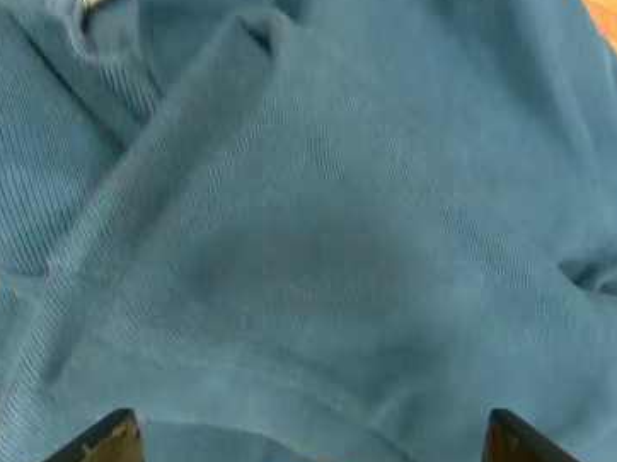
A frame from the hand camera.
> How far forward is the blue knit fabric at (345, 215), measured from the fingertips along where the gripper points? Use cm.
7.8
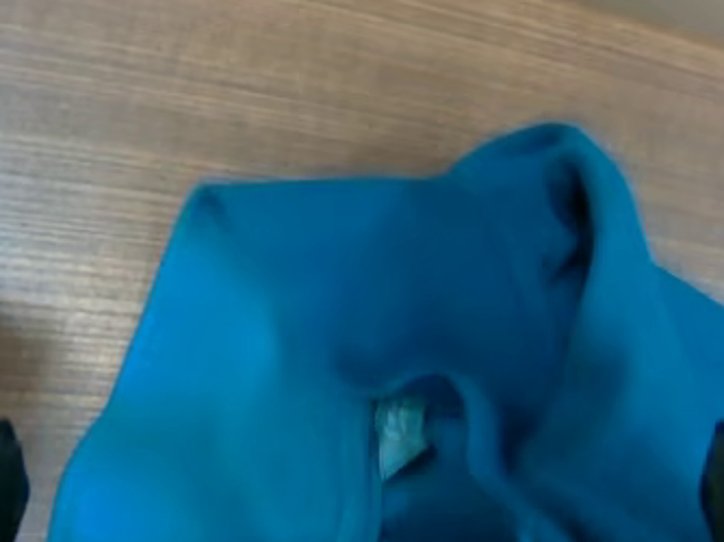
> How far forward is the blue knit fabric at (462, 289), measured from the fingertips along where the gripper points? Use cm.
11.6
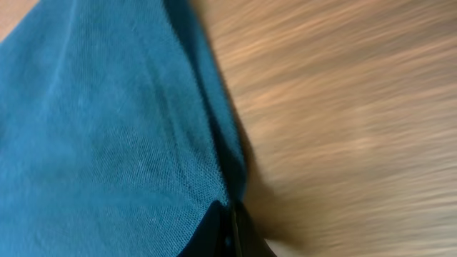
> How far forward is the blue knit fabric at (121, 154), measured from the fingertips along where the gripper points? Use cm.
3.0
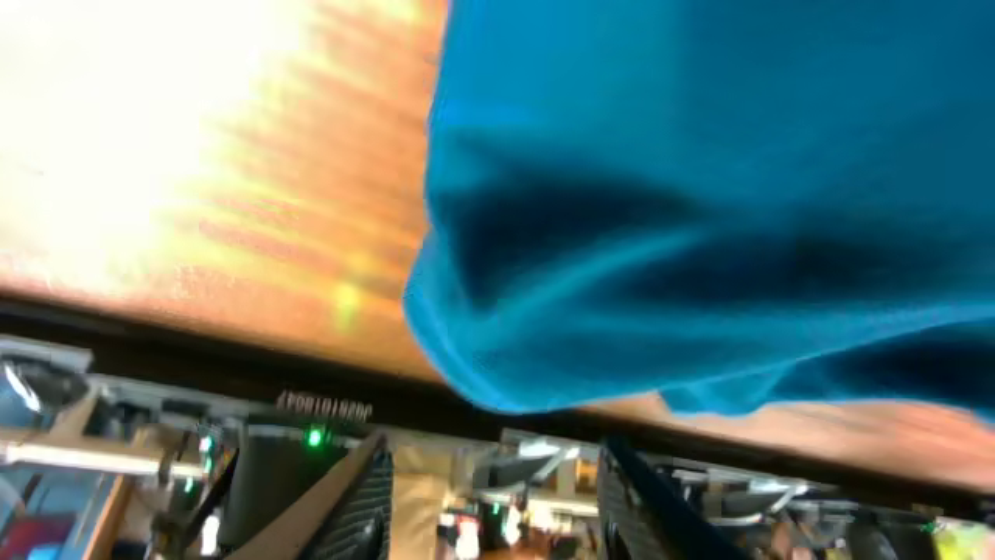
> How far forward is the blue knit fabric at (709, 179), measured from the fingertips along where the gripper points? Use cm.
2.7
